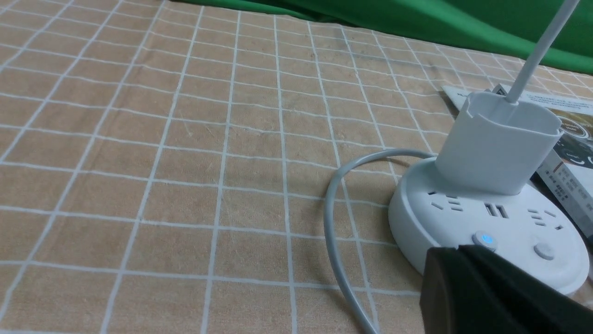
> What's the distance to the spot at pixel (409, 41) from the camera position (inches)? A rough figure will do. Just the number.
25
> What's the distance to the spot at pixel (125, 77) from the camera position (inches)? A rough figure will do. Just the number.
16
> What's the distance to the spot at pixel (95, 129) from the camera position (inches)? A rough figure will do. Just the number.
13
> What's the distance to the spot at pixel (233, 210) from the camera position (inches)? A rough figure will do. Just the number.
12
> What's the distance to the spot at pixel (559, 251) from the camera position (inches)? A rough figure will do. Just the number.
11
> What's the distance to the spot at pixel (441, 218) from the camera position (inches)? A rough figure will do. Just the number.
11
